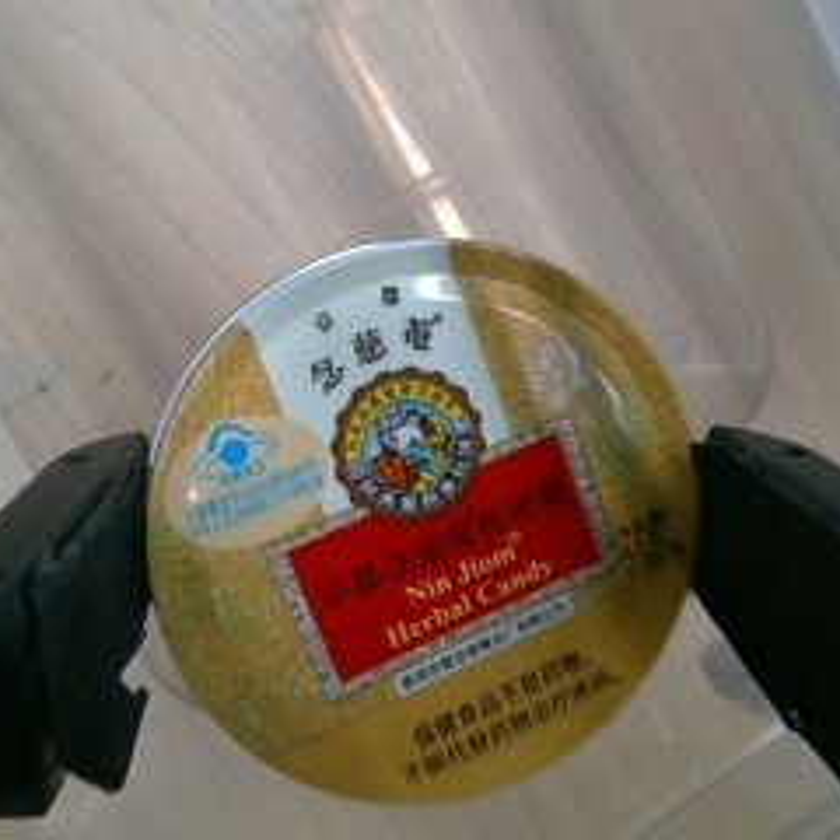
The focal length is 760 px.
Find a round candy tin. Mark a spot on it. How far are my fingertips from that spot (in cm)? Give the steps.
Where the fingertips would meet: pixel (422, 465), depth ~ 11.2 cm
Round candy tin: pixel (421, 502), depth ~ 8.6 cm
Forward = object depth - fingertip depth = 8.6 - 11.2 = -2.6 cm
Right of the fingertips ~ -0.2 cm
Down from the fingertips ~ 0.3 cm
Distance = sqrt(forward**2 + right**2 + down**2) = sqrt((-2.6)**2 + (-0.2)**2 + 0.3**2) = 2.6 cm
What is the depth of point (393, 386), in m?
0.09
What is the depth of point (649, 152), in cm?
18.8
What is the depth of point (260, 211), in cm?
17.2
